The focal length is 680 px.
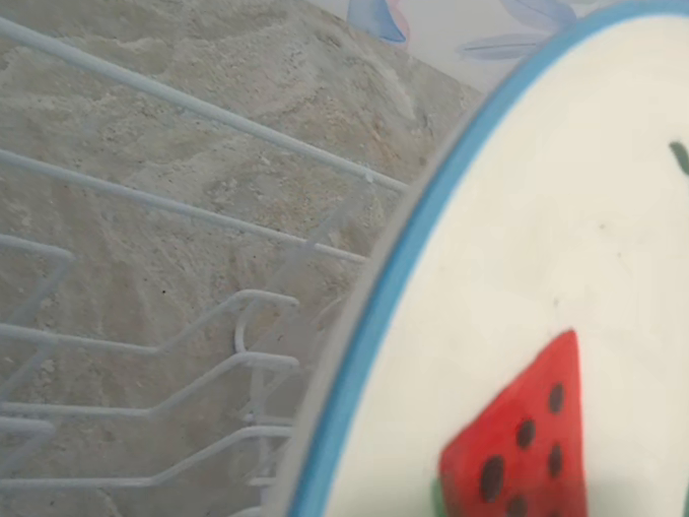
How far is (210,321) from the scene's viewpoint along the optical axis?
0.370 meters

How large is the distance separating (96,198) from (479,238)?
0.993 feet

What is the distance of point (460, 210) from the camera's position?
3.15 inches

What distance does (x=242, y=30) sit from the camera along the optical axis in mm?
465

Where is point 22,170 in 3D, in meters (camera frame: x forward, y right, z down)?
(0.339, -0.127, -0.036)

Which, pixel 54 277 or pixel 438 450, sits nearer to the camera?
pixel 438 450

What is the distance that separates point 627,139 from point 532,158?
28 mm

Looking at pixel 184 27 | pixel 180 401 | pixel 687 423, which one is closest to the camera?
pixel 687 423

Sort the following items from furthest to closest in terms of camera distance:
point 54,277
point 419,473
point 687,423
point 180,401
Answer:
1. point 180,401
2. point 54,277
3. point 687,423
4. point 419,473

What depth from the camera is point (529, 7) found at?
1.853 ft

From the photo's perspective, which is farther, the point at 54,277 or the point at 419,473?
the point at 54,277

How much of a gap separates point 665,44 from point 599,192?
1.33 inches

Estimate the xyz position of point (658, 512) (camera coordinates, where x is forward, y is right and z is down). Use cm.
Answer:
(11.1, 5.5, 4.2)

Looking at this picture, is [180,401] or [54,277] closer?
[54,277]

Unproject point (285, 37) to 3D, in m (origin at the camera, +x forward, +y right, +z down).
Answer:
(0.487, -0.034, -0.140)

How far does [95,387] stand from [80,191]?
8.6 cm

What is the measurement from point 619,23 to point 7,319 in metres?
0.279

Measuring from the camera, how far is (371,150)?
49.8cm

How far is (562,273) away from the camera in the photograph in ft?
0.328

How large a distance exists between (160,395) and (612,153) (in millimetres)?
271

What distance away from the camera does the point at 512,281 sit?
0.092 meters

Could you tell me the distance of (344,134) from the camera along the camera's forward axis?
48.6cm

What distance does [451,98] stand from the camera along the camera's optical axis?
590 mm
